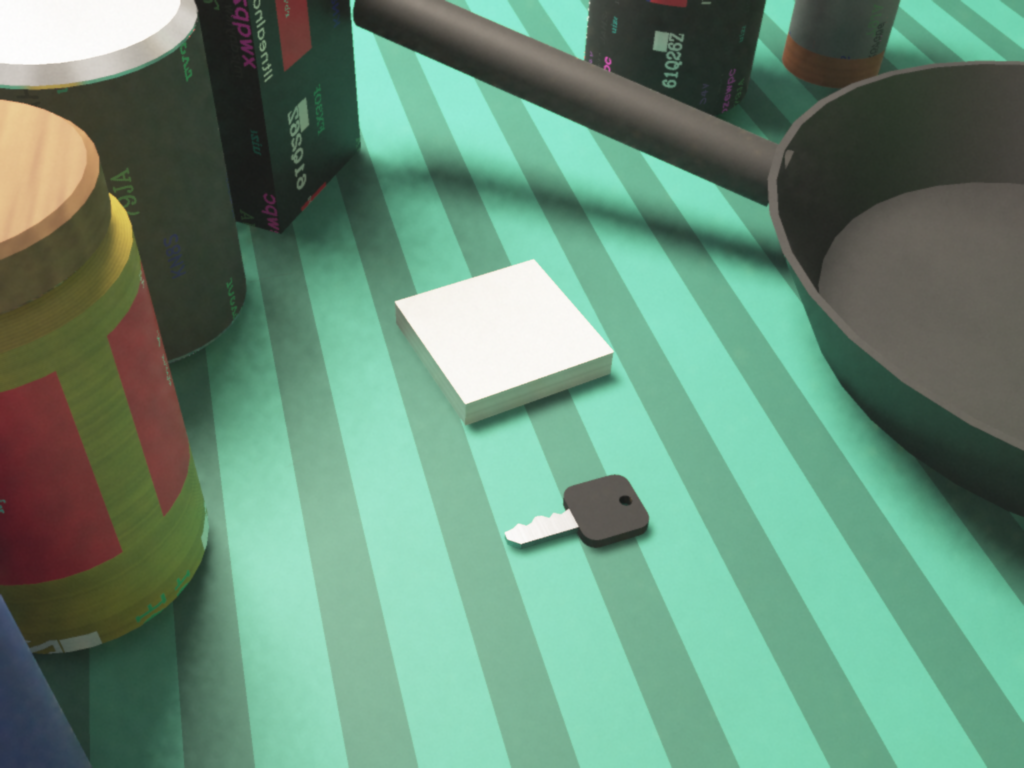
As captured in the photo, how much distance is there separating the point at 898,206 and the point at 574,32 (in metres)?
0.196

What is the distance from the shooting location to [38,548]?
239mm

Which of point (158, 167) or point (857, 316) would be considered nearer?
point (158, 167)

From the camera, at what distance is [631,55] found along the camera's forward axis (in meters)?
0.450

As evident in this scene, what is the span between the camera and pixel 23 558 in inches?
9.44

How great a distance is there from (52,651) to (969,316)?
316 mm

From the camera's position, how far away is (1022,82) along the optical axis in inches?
17.00

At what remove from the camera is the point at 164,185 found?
1.006ft

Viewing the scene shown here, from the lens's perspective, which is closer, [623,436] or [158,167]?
[158,167]

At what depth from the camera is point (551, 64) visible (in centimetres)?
38.6

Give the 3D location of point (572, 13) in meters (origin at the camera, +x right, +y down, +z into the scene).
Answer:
(0.031, -0.193, 0.549)

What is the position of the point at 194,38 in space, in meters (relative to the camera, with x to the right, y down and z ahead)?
(-0.090, -0.098, 0.299)

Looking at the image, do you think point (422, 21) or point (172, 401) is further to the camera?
point (422, 21)

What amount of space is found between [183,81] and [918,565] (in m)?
0.251

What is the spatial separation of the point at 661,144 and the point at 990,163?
0.156m

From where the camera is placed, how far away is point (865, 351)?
0.302 metres

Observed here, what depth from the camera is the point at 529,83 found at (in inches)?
15.32
